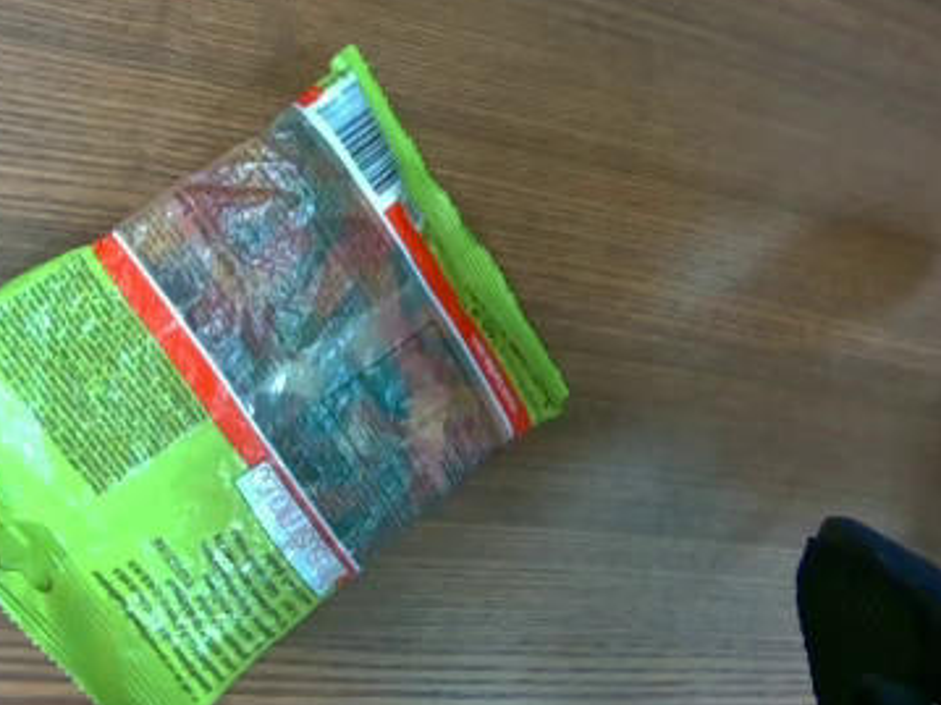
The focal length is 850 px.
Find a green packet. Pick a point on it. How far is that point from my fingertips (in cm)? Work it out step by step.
Where the fingertips would meet: at (375, 568), depth ~ 9.5 cm
Green packet: at (203, 407), depth ~ 24.8 cm
Forward = object depth - fingertip depth = 24.8 - 9.5 = 15.3 cm
Right of the fingertips ~ -5.1 cm
Down from the fingertips ~ 0.7 cm
Straight-line distance = sqrt(forward**2 + right**2 + down**2) = sqrt(15.3**2 + (-5.1)**2 + 0.7**2) = 16.1 cm
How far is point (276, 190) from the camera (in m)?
0.245
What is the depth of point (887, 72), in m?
0.353
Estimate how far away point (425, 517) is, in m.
0.291
